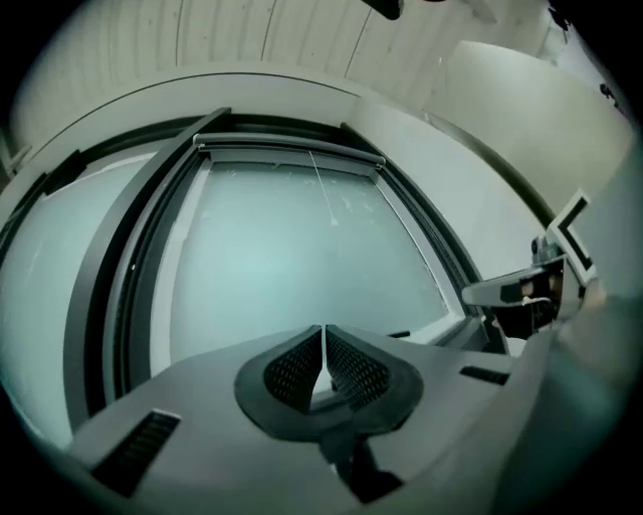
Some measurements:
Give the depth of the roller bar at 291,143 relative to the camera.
~19.5 inches
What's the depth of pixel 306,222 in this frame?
~16.6 inches
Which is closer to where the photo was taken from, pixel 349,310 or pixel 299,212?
pixel 349,310
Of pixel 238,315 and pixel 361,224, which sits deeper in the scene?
pixel 361,224
